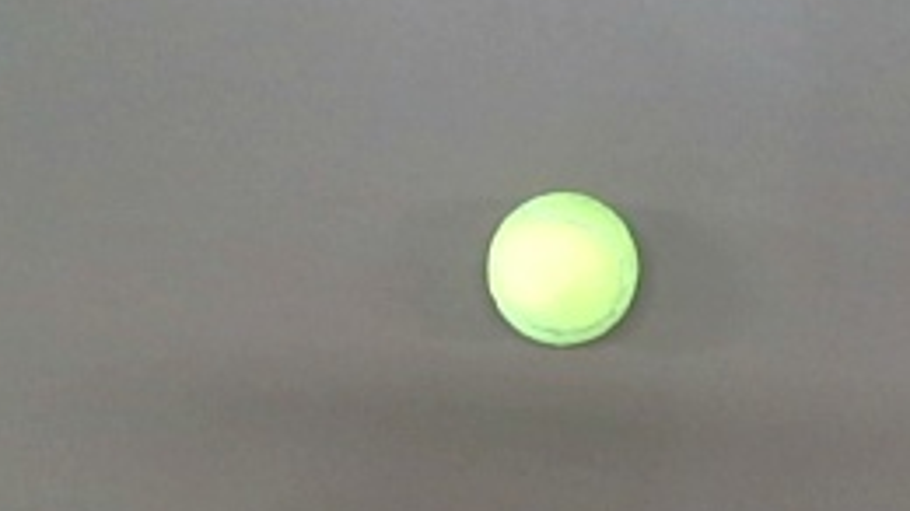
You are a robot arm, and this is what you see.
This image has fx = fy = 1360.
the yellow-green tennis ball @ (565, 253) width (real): 2.6 inches
